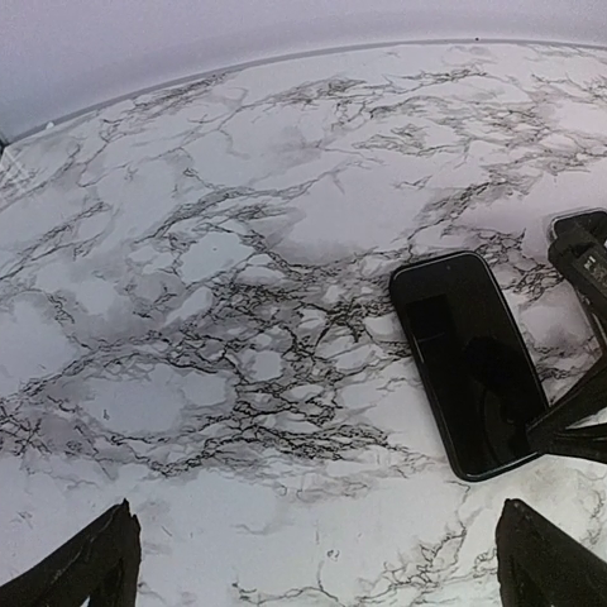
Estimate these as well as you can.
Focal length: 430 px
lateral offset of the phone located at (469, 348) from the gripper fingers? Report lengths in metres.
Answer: 0.10 metres to the right, more or less.
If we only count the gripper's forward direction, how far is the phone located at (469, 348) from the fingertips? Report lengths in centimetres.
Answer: 17 centimetres from the fingertips.
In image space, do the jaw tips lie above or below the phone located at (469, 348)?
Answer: In the image, the jaw tips are below the phone located at (469, 348).
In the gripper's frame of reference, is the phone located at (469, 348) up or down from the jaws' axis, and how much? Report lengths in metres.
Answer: It's 0.04 metres down in the gripper's frame.
